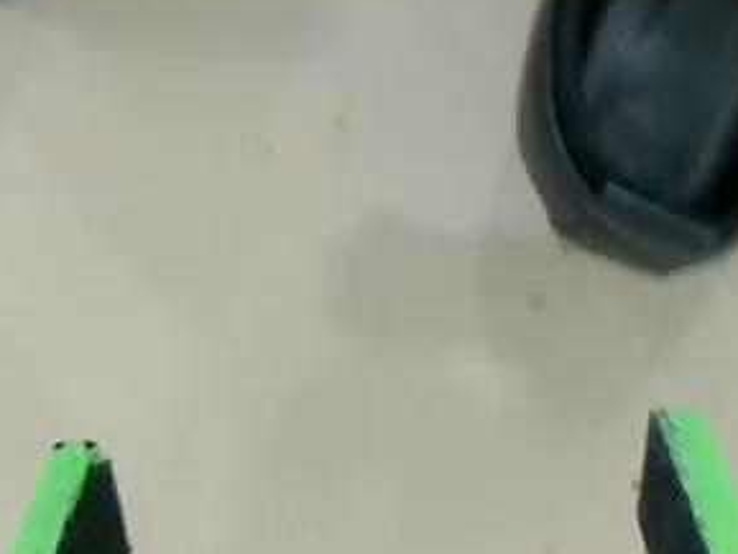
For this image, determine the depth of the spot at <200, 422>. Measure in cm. 34 centimeters
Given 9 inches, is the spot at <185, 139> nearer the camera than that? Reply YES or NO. NO
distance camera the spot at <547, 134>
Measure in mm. 281 millimeters
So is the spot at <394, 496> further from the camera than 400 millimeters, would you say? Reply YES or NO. NO
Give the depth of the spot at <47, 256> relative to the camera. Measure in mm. 356 millimeters
